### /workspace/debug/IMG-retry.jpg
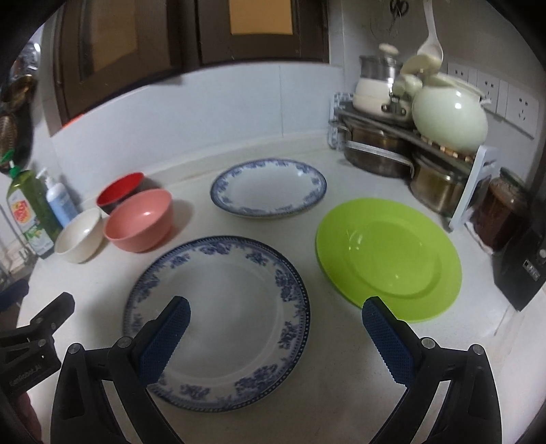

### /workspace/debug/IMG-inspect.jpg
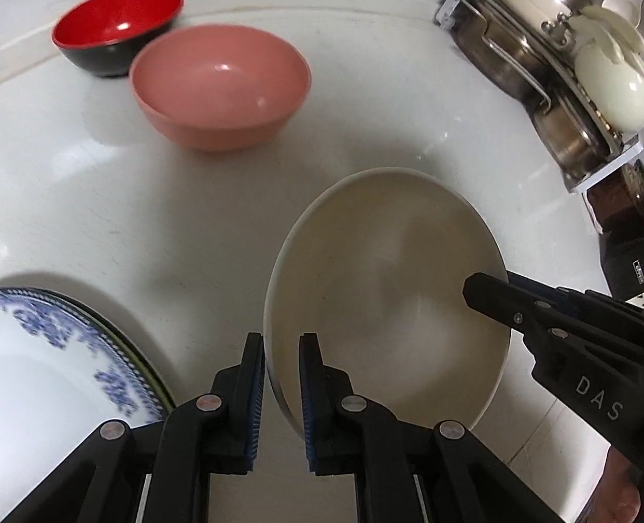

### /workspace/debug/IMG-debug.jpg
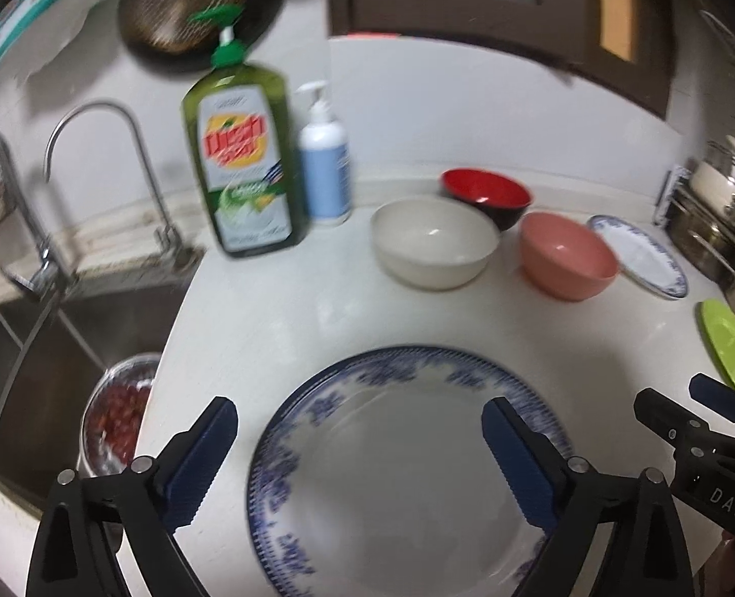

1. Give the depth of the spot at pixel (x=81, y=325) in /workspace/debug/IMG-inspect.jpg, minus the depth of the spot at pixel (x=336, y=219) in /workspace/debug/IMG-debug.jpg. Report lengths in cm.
-25.7
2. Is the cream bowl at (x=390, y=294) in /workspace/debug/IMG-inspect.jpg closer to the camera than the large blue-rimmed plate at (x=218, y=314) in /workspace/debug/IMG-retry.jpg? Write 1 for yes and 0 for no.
1
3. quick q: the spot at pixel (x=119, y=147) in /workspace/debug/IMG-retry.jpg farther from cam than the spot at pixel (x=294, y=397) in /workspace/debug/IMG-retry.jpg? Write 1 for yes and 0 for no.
1
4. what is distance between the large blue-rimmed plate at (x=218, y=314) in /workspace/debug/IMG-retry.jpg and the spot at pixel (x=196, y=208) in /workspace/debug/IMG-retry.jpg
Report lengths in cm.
21.7
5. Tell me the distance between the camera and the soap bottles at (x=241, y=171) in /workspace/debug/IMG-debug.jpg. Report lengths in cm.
27.3
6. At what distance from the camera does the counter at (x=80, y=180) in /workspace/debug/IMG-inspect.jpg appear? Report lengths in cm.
17.5
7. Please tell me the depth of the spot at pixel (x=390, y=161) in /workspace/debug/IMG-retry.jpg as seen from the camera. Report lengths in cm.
38.7
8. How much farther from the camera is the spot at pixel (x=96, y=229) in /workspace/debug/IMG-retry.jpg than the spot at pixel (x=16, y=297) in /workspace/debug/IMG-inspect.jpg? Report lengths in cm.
14.9
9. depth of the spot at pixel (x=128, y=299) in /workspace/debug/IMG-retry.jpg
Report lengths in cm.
20.5
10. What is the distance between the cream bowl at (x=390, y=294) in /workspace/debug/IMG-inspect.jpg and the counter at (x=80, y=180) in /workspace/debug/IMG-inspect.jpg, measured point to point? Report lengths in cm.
22.3
